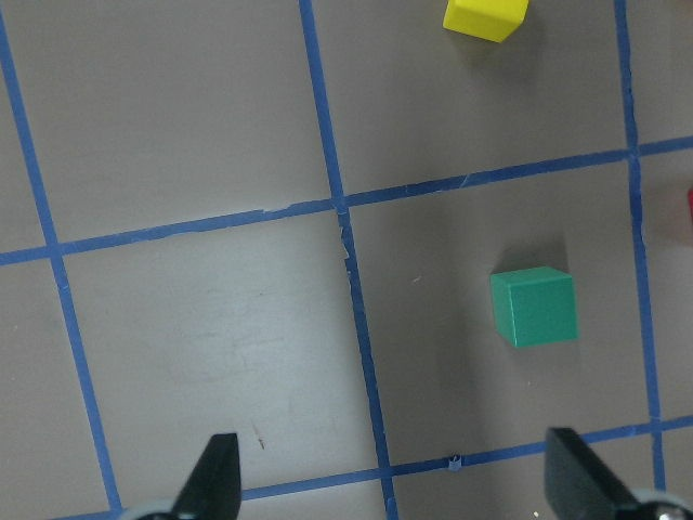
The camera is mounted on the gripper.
Input: I need to point straight at the yellow block at pixel [492, 21]. How much left/right, how much up/down?
Output: Right 0.086 m / up 0.204 m.
Input: How far do the arm's fingertips sit from the green block at pixel [535, 311]?
Output: About 0.243 m.
Input: After a 0.3 m push forward along its pointing axis, is the end effector still shy of the yellow block at pixel [492, 21]?
Output: No.
